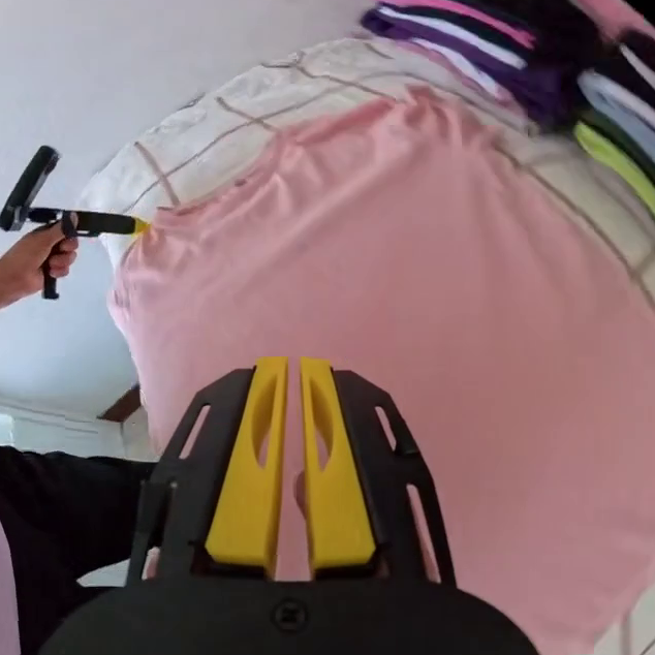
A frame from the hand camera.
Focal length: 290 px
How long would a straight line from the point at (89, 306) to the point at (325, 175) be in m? approx. 0.793 metres
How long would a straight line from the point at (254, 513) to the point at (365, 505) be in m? approx. 0.028 metres
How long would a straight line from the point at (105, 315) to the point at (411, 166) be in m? approx. 0.915 metres
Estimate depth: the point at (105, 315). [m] approx. 0.759 metres
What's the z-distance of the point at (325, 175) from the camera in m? approx. 0.332 metres
